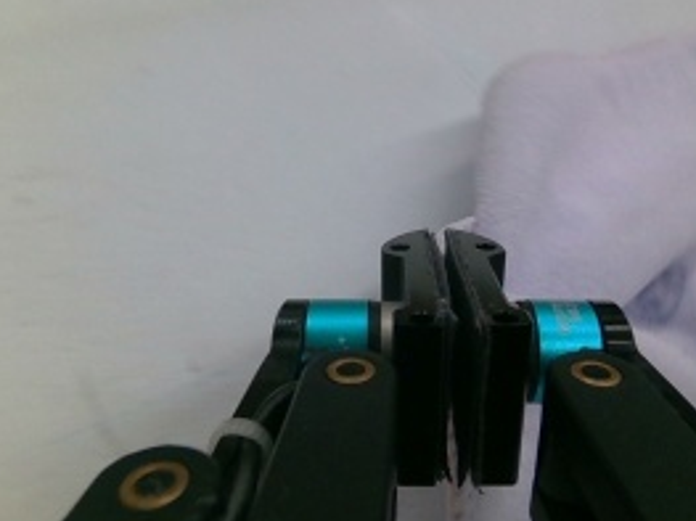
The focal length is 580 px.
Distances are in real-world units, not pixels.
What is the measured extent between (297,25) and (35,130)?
100 millimetres

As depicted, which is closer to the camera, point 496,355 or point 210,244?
point 496,355

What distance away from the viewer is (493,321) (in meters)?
0.077

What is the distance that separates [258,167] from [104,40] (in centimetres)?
8.2

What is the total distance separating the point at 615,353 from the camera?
0.255 feet

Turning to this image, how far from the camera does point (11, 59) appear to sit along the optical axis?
0.642 ft

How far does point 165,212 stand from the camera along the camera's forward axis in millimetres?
163

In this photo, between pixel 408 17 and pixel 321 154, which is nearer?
pixel 321 154

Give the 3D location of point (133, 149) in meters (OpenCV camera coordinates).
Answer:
(-0.064, -0.034, 0.176)

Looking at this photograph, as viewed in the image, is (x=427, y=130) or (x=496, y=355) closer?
(x=496, y=355)

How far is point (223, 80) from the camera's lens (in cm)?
19.8

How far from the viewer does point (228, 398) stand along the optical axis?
0.134 metres

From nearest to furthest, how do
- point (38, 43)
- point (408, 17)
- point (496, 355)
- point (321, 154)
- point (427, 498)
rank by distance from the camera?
point (496, 355) < point (427, 498) < point (321, 154) < point (38, 43) < point (408, 17)

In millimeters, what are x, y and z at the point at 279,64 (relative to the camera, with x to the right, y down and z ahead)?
(-24, -70, 205)

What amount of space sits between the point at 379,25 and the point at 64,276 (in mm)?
149

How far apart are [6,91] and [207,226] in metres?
0.086

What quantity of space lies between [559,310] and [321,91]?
0.458 feet

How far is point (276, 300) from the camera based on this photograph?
0.490ft

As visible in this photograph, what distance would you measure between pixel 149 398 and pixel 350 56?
14.0 centimetres

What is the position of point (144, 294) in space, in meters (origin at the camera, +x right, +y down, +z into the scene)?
(-0.051, 0.009, 0.147)

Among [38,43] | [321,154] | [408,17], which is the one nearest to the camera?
[321,154]

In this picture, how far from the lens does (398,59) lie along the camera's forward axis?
0.213 m

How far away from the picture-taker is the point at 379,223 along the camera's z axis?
0.167m
